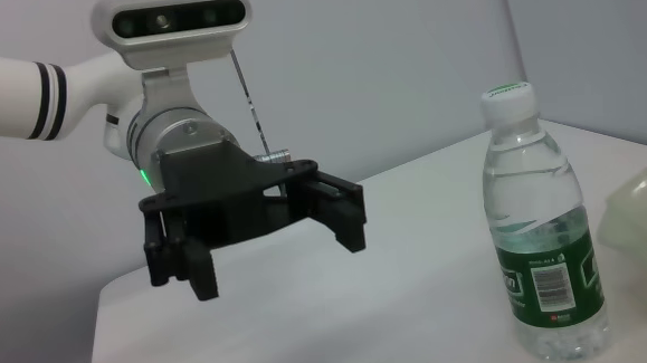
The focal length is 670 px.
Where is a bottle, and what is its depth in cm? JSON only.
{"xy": [535, 212], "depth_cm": 40.5}
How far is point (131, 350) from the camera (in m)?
0.630
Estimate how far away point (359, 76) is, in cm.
88.0
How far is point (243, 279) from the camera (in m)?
0.704
